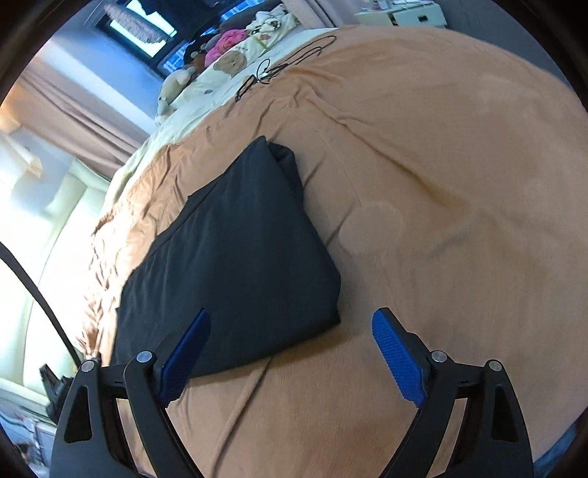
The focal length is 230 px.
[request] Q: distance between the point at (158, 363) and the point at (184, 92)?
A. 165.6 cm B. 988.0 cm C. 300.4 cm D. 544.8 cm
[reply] A
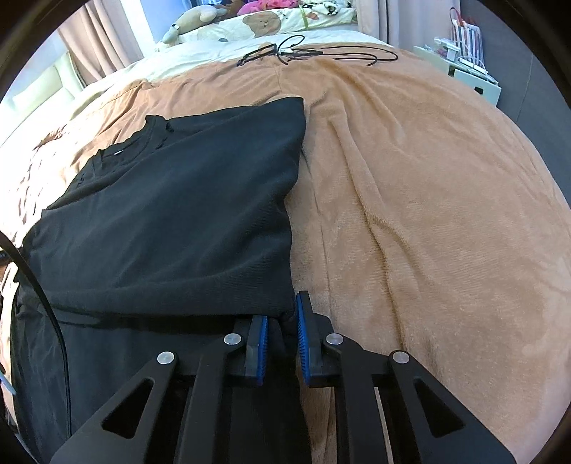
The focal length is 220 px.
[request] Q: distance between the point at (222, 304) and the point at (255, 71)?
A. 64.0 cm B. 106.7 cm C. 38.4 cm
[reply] C
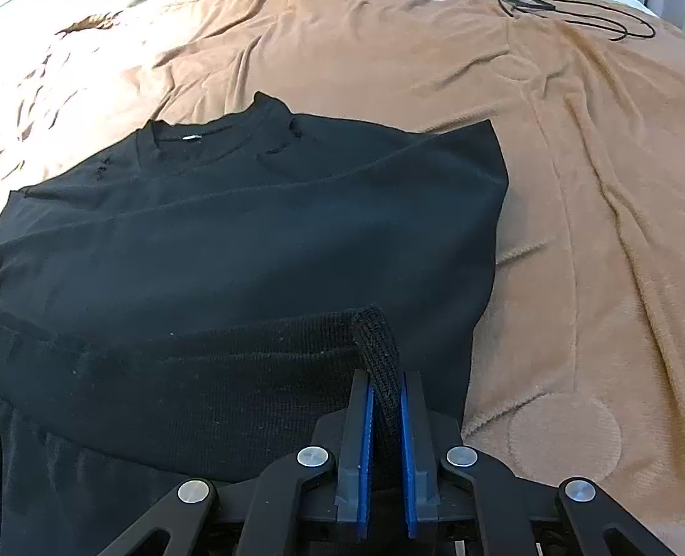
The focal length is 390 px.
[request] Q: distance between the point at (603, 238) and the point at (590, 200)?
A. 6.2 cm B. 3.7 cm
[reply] B
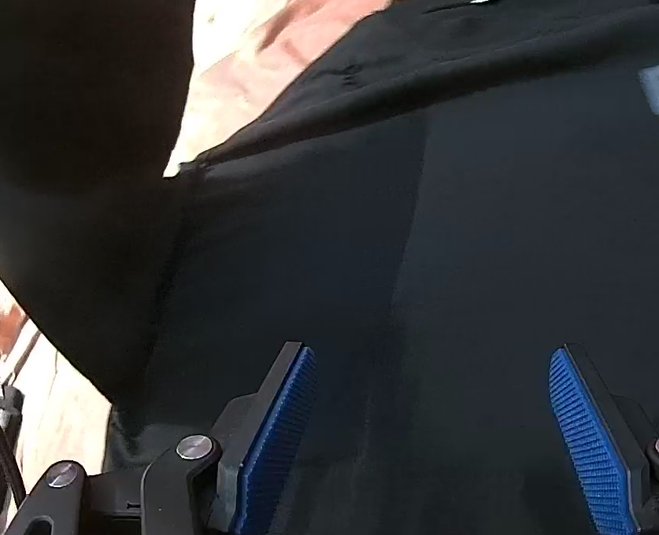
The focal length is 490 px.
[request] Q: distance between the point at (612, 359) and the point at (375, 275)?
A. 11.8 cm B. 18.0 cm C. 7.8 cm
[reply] A
